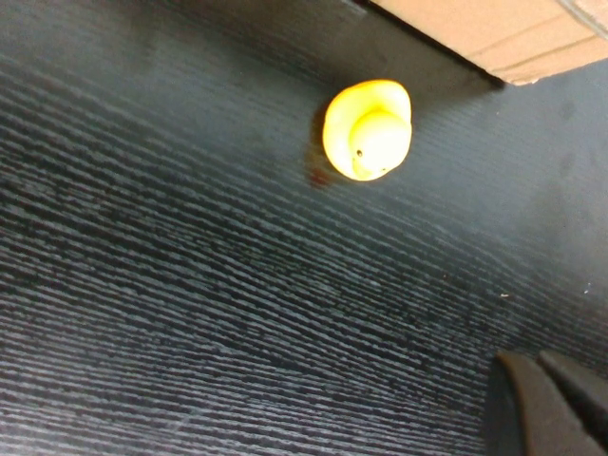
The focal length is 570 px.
breadth of the yellow rubber duck: 1.7 inches
camera depth of the box: 11.4 inches
